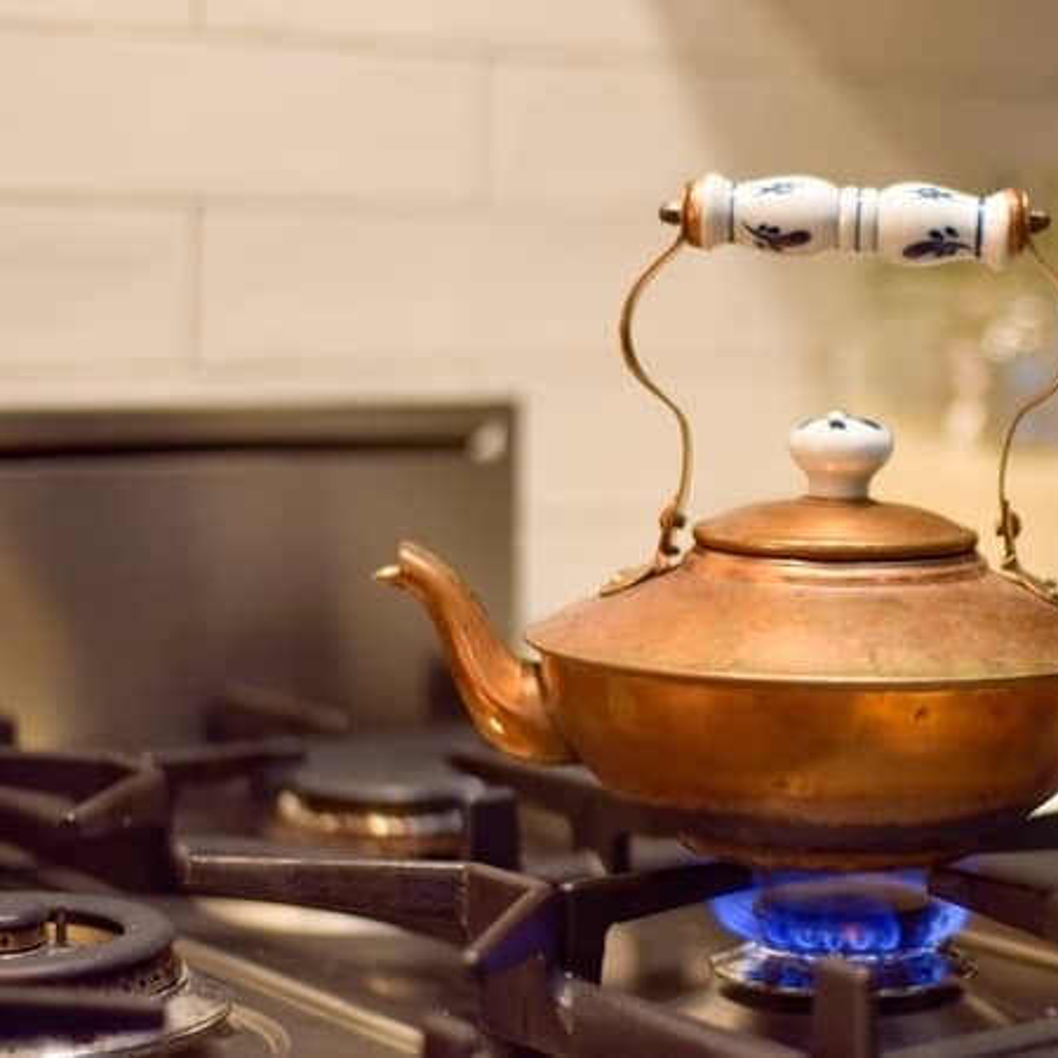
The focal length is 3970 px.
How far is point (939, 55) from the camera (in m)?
2.022
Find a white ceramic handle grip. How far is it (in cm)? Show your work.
Pixel: (859, 219)
Edges: (666, 215), (1038, 229)
Size in the image = sqrt((1038 - 666)^2 + (229 - 215)^2) = 372 px
True size: about 12.8 cm
Distance from the camera = focal length * true size / size in the image = 3970 * 12.8 / 372 = 136.6 cm
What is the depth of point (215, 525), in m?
1.752
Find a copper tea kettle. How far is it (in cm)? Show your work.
Pixel: (807, 612)
Edges: (737, 859), (934, 189)
Size in the image = sqrt((934 - 737)^2 + (859 - 189)^2) = 698 px
True size: about 23.5 cm
Distance from the camera = focal length * true size / size in the image = 3970 * 23.5 / 698 = 133.7 cm
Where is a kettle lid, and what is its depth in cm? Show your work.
Pixel: (838, 506)
Edges: (694, 530), (972, 530)
Size in the image = 972 - 694 = 278 px
True size: about 9.5 cm
Distance from the camera = focal length * true size / size in the image = 3970 * 9.5 / 278 = 135.7 cm
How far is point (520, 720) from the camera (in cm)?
137.6
